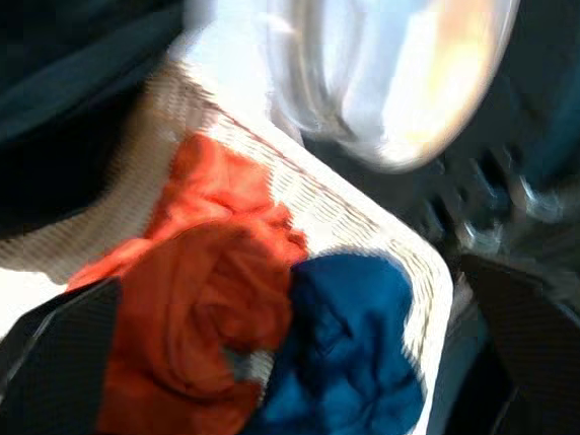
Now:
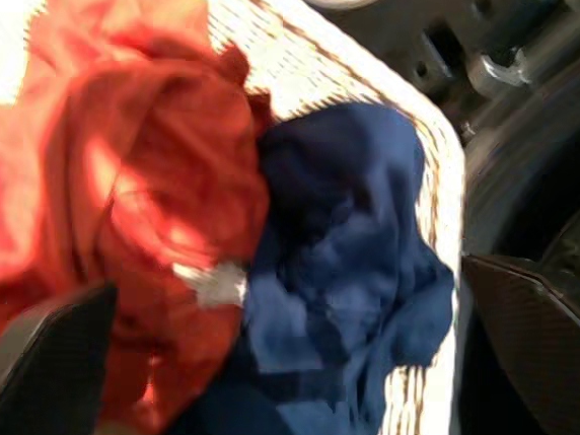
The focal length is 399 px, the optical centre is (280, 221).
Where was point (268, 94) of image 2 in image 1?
[304, 236]
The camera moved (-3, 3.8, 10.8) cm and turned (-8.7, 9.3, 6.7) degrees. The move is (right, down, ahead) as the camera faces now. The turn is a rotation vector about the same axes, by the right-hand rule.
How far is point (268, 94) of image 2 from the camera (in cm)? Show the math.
Same point in image 1: (304, 236)
Lens distortion: small
With the camera's turn undone = (304, 236) rotated by (8.7, -9.3, -6.7) degrees = (237, 176)
Parallax in y = 176 - 94 = 82 px
Pixels from centre = 176 - 221 = -45 px
Depth = (focal length · move down - pixels from centre · move ahead) / parallax = (399 · 3.8 - (-45) · 10.8) / 82 = (1516.2 - (-486)) / 82 = 2002.2 / 82 = 24.4 cm
